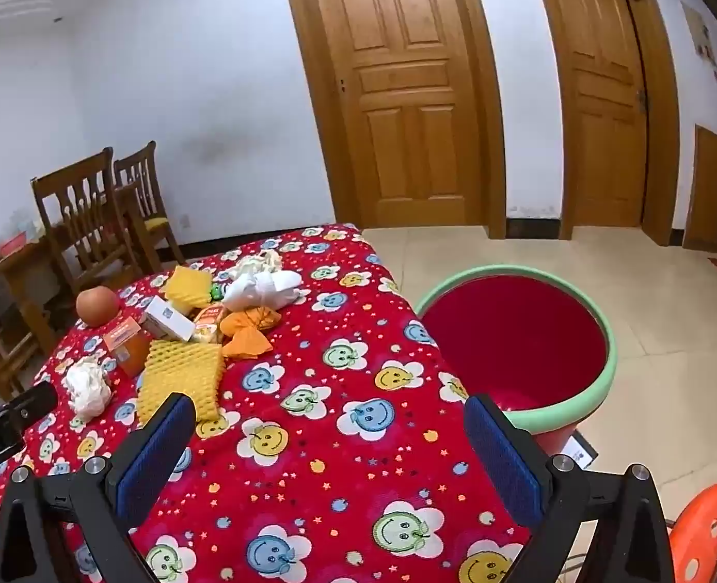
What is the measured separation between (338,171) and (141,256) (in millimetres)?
1163

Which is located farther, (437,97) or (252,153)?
(252,153)

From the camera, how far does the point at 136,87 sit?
146.0 cm

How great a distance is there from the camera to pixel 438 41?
4.355 ft

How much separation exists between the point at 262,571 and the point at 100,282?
1326 mm

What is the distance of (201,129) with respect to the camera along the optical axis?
5.333 ft

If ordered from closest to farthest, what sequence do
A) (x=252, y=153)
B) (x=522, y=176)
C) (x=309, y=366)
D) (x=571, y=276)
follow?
(x=309, y=366), (x=571, y=276), (x=522, y=176), (x=252, y=153)

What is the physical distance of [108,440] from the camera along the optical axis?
0.649ft

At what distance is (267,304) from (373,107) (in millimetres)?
1699

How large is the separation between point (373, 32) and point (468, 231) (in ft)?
4.284

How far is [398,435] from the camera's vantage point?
7.47 inches

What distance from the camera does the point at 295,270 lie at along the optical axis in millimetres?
424

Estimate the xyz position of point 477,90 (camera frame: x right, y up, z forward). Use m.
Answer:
(0.672, 1.100, 1.413)

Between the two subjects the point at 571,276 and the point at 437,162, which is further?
the point at 437,162

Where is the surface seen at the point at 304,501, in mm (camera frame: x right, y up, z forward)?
(-30, -124, 157)

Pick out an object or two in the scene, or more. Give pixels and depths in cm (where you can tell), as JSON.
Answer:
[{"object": "orange stool", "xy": [711, 544]}, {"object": "netting", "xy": [182, 381], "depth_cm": 22.7}]

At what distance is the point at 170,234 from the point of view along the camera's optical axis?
1.639m

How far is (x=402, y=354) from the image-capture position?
257mm
